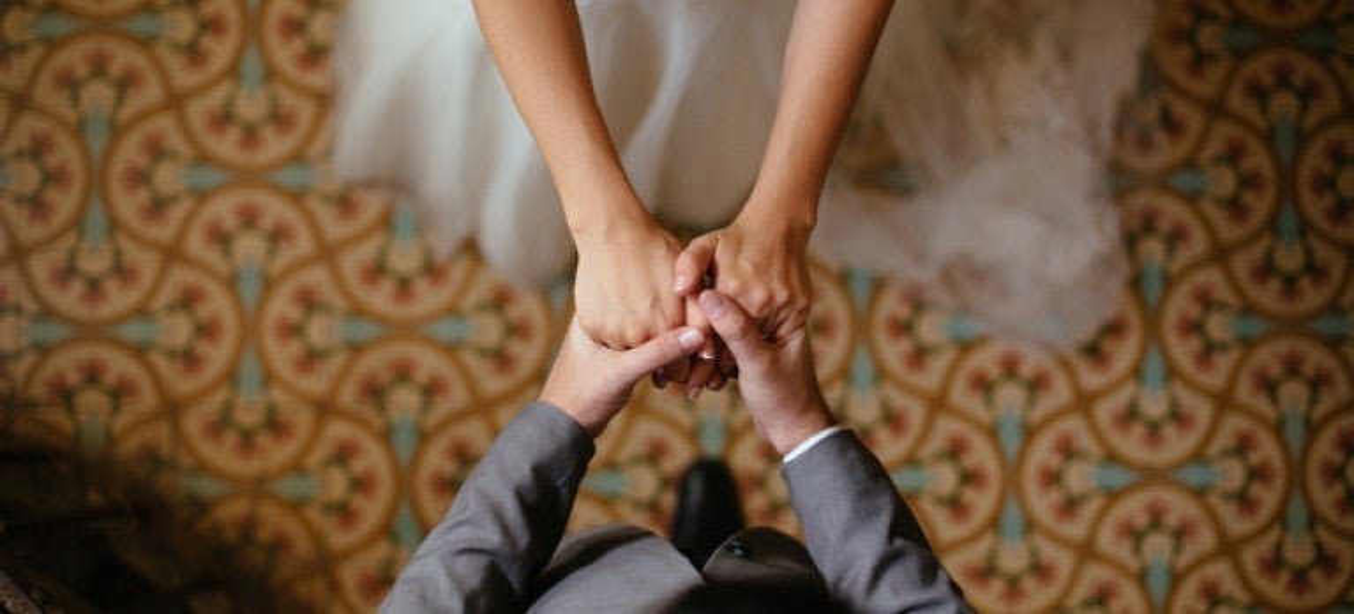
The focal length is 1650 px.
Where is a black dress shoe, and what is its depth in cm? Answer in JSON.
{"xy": [705, 510], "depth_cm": 232.6}
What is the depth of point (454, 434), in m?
2.581
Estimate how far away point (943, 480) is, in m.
2.623
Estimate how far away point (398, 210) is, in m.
2.561
